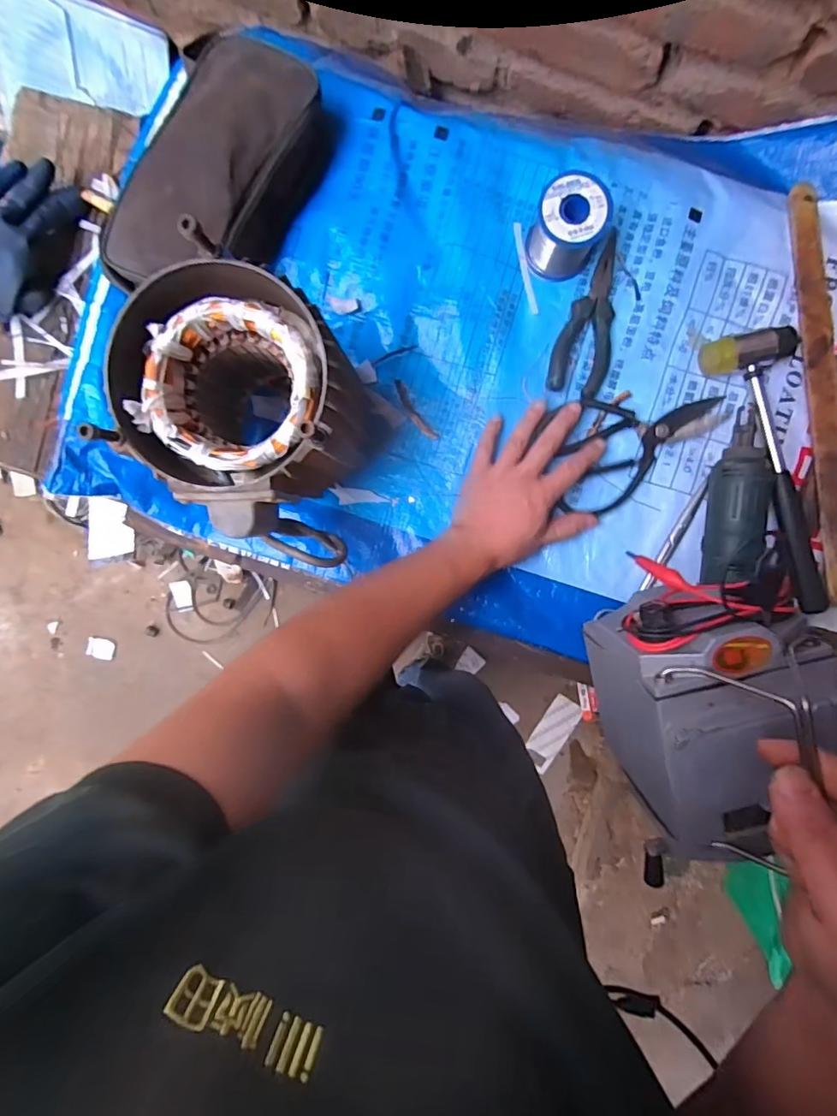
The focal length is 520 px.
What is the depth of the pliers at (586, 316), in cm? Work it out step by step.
Edges: (611, 230), (561, 390)
True size across the line of sight ≈ 16.1 cm
Size in pixels = √((611 - 561)² + (390 - 230)²) = 168 px
Depth = focal length × true size / size in pixels = 520 × 16.1 / 168 = 49.8 cm
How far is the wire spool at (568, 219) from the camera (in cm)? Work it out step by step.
Edges: (588, 174), (550, 280)
True size across the line of sight ≈ 10.4 cm
Size in pixels = √((588 - 550)² + (280 - 174)²) = 113 px
Depth = focal length × true size / size in pixels = 520 × 10.4 / 113 = 47.9 cm
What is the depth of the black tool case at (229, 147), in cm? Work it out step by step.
Edges: (267, 44), (126, 293)
True size across the line of sight ≈ 26.1 cm
Size in pixels = √((267 - 126)² + (293 - 44)²) = 286 px
Depth = focal length × true size / size in pixels = 520 × 26.1 / 286 = 47.5 cm
